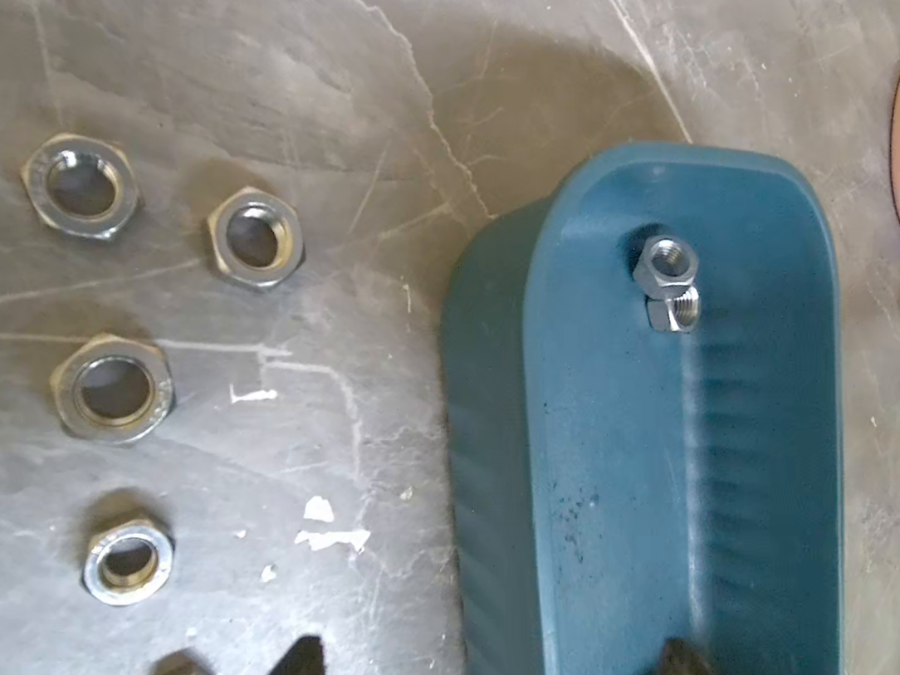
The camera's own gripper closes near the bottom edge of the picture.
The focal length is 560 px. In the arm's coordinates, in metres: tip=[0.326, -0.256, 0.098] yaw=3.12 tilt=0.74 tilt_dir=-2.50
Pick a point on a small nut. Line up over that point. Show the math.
Small nut: pixel (253, 226)
Where the gripper would land: (304, 520)
Error right in the image ≈ -0.014 m
Error up in the image ≈ 0.082 m
Image right, in the arm's axes = (cos(yaw), sin(yaw)) = (cos(3.12), sin(3.12)) = (-1.000, 0.022)
Image up, in the arm's axes = (-sin(yaw), cos(yaw)) = (-0.022, -1.000)
Move = error right × image right + error up × image up = -0.014 × (-1.000, 0.022) + 0.082 × (-0.022, -1.000) = (0.012, -0.082) m
Target = tip + move = (0.326, -0.256) + (0.012, -0.082) = (0.338, -0.338) m
Distance to move = √(0.012² + (-0.082)²) = 0.083 m
Lined up before moving (within 0.02 m)? 0.083 ≥ 0.02, so no
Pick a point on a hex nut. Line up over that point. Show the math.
Hex nut: pixel (70, 159)
Where the gripper would land: (304, 520)
Error right in the image ≈ -0.055 m
Error up in the image ≈ 0.092 m
Image right, in the arm's axes = (cos(yaw), sin(yaw)) = (cos(3.12), sin(3.12)) = (-1.000, 0.022)
Image up, in the arm's axes = (-sin(yaw), cos(yaw)) = (-0.022, -1.000)
Move = error right × image right + error up × image up = -0.055 × (-1.000, 0.022) + 0.092 × (-0.022, -1.000) = (0.053, -0.093) m
Target = tip + move = (0.326, -0.256) + (0.053, -0.093) = (0.379, -0.349) m
Distance to move = √(0.053² + (-0.093)²) = 0.107 m
Lined up before moving (within 0.02 m)? 0.107 ≥ 0.02, so no
